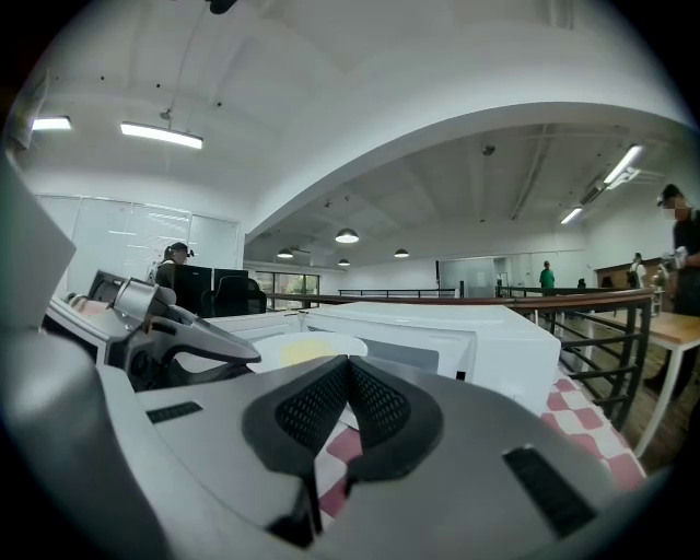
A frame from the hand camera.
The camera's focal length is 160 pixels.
Operator: i need the depth for the surface at 310,246
Answer in a sentence.
Robot: The distance from the camera to the surface at 310,246 is 18.7 ft.
Operator: distance from camera to the surface at 246,189? Answer in a sentence.
Robot: The surface at 246,189 appears at a camera distance of 9.3 ft.
Operator: Identify the one closer to the camera: the surface at 293,316 or the surface at 258,136. Answer in a sentence.
Robot: Of the surface at 293,316 and the surface at 258,136, the lower depth value goes to the surface at 293,316.
Operator: I'm wondering how far the surface at 337,191 is from the surface at 258,136. Reply in plain English.
Robot: Straight-line distance, the surface at 258,136 to the surface at 337,191: 6.2 ft.
